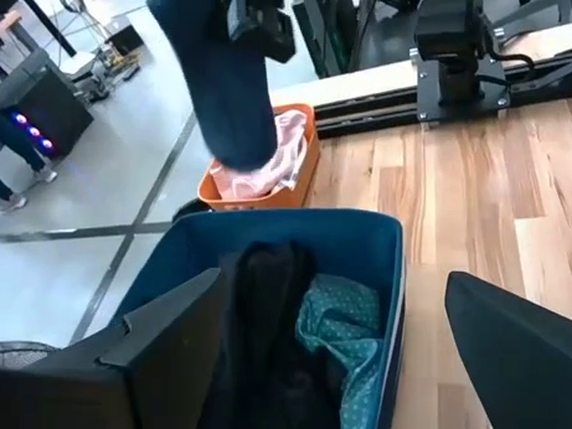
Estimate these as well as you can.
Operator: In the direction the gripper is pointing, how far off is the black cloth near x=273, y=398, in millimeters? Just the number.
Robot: 179
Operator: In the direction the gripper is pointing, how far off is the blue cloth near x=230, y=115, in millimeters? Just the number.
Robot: 344
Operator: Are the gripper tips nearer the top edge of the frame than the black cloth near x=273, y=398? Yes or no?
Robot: Yes
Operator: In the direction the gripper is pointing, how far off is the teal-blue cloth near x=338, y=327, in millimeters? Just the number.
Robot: 237
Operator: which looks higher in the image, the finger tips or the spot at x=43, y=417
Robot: The finger tips
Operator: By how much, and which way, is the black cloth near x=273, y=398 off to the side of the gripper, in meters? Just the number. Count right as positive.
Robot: -0.037
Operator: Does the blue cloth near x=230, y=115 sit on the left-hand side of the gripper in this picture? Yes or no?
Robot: Yes
